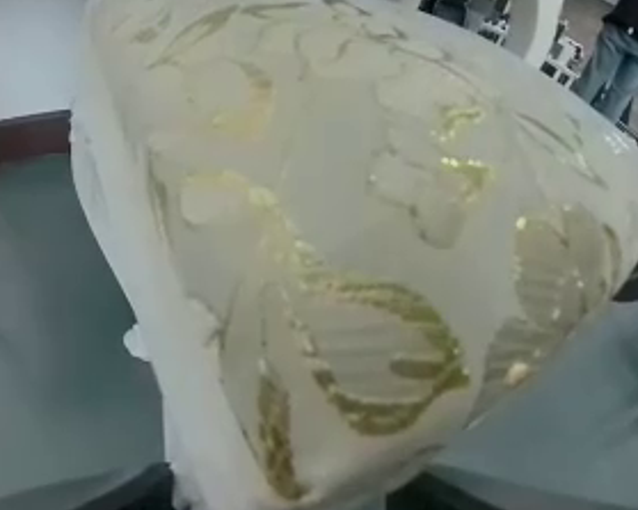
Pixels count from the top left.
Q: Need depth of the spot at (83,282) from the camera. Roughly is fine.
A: 0.47 m
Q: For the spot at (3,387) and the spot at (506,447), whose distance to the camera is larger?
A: the spot at (506,447)
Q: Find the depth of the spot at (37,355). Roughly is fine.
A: 0.37 m
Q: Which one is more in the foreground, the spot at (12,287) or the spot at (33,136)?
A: the spot at (12,287)
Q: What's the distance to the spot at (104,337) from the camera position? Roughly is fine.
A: 0.42 m
